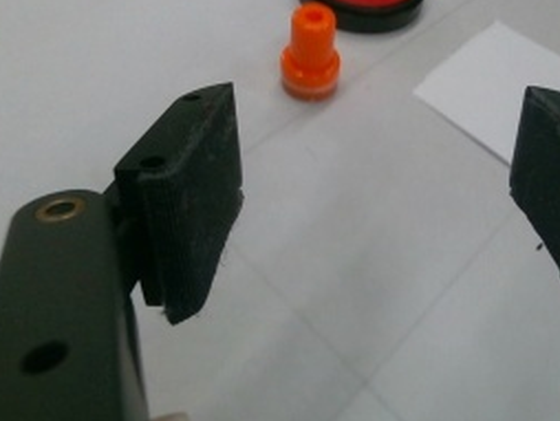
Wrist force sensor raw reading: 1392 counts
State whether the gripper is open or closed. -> The gripper is open.
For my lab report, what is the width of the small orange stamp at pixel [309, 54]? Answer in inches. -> about 0.9 inches
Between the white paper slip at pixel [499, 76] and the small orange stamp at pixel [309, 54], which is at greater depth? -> the white paper slip
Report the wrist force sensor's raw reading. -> The wrist force sensor's raw reading is 1392 counts.
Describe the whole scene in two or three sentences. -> Two dark gripper fingers reach over a pale surface marked with thin lines. Beyond them stands a small orange object with a narrow top, near a round red and black item cut off by the top edge of the photo. A piece of white paper lies on the right, partly out of view.
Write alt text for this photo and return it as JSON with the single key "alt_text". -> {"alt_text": "Black gripper fingers above a pale surface with a small orange object, a white sheet and part of a round red and black item."}
